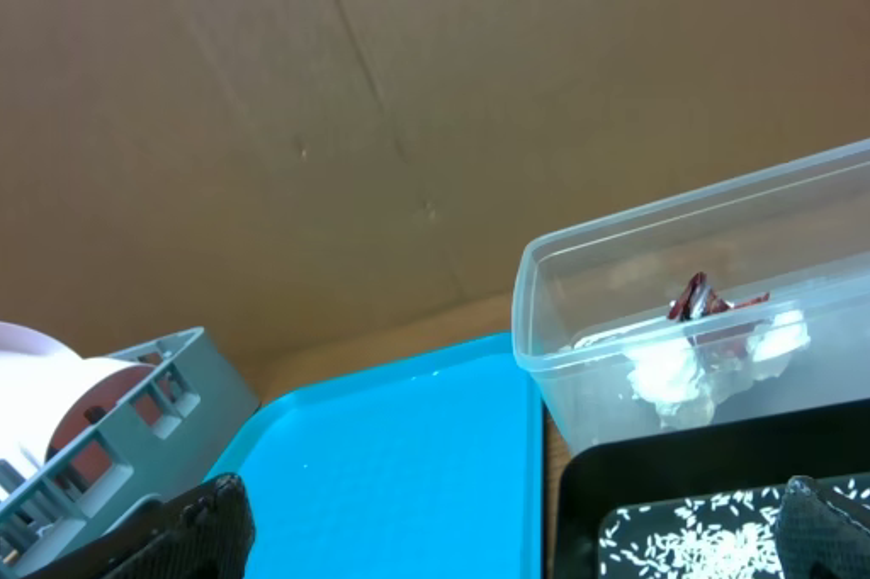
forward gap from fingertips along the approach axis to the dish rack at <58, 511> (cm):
22
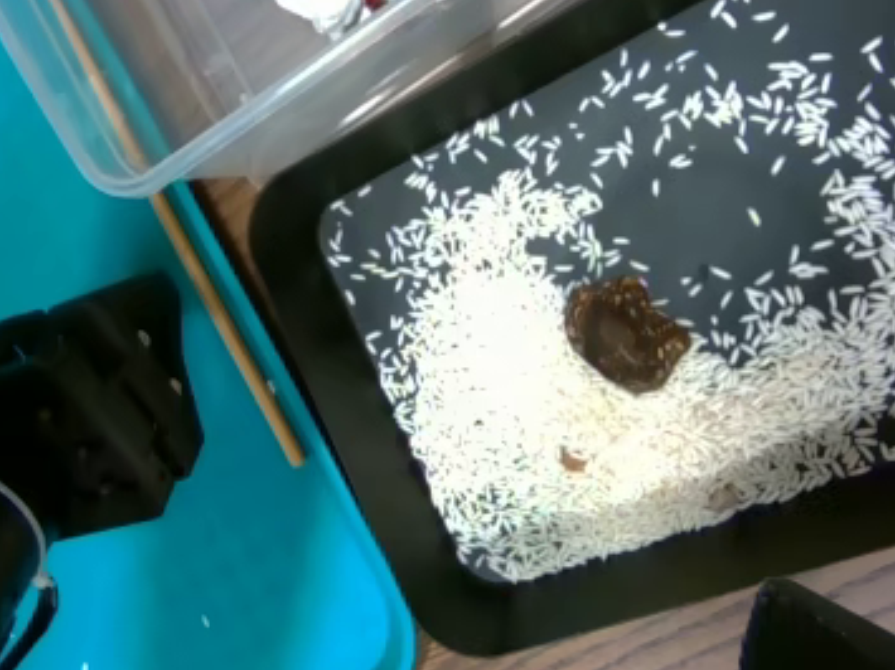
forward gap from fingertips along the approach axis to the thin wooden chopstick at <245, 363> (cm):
23
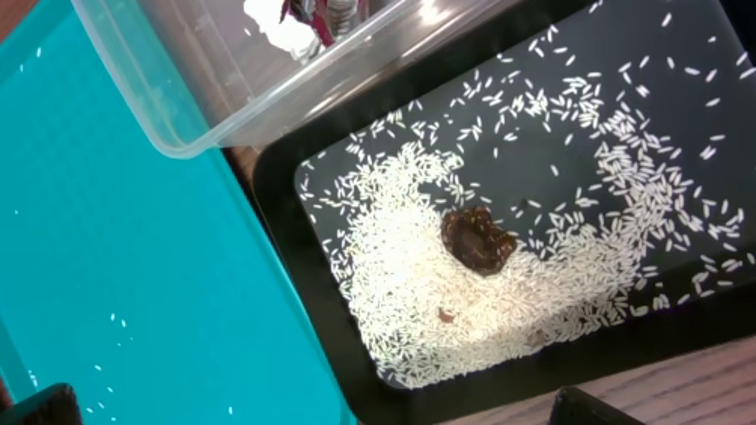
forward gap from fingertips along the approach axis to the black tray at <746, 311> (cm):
13
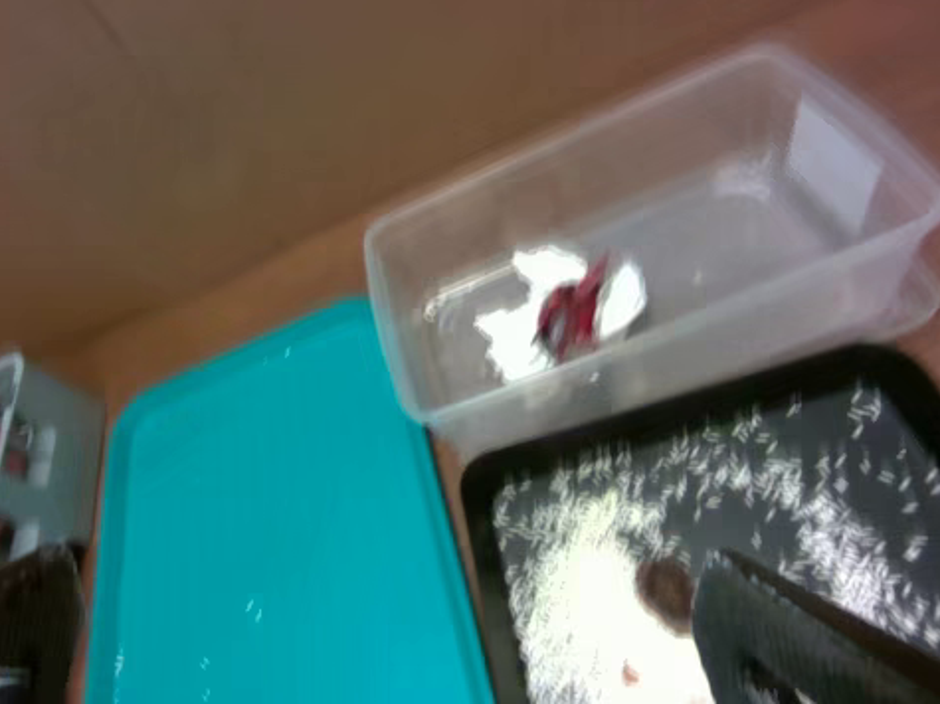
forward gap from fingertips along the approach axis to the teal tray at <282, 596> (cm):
28
